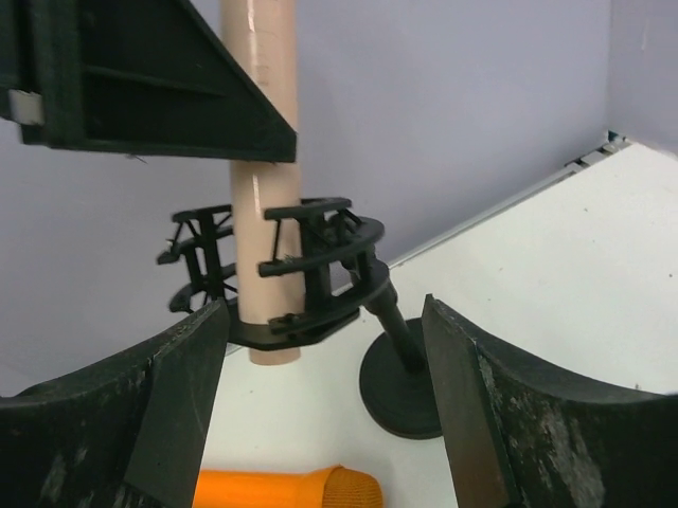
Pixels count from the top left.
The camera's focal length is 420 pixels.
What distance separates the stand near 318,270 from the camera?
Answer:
Depth: 16.6 cm.
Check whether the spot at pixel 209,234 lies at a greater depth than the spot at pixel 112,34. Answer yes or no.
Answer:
yes
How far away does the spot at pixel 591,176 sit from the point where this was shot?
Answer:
Estimated at 44.9 cm.
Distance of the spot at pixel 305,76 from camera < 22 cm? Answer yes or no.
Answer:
no
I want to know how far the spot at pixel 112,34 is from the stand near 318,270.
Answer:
Close to 10.5 cm.
